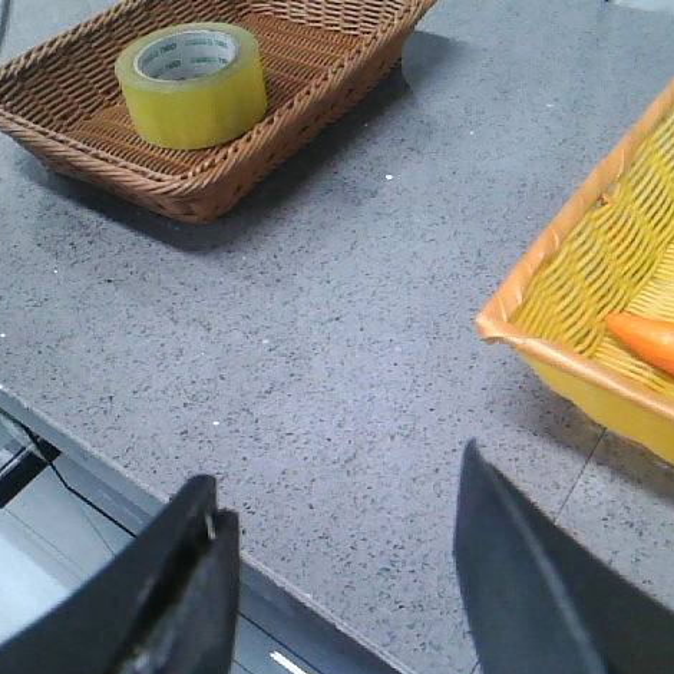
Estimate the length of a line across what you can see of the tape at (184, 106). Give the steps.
Physical size: about 10.5 cm
Edge pixels: (125, 98), (262, 73)
Size in the image = sqrt((262 - 125)^2 + (98 - 73)^2) = 139 px
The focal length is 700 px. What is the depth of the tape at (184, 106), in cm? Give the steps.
Depth = focal length * physical size / size in the image = 700 * 10.5 / 139 = 52.9 cm
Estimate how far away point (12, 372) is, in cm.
42.9
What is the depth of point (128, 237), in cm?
50.7
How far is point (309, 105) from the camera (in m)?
0.488
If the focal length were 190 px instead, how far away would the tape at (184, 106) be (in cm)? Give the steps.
Depth = focal length * physical size / size in the image = 190 * 10.5 / 139 = 14.4 cm
